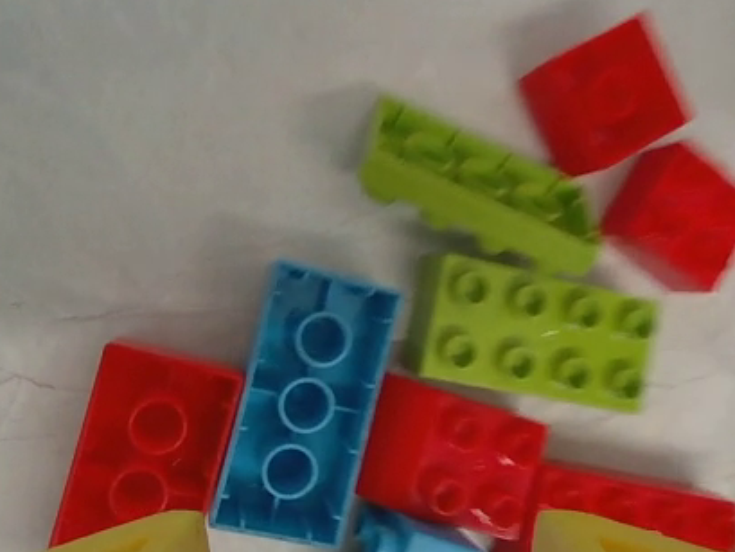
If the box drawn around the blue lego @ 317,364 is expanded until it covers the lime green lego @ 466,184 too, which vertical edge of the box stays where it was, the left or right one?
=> Left.
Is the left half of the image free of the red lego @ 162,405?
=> No.
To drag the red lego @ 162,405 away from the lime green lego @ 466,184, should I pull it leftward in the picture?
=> Yes.
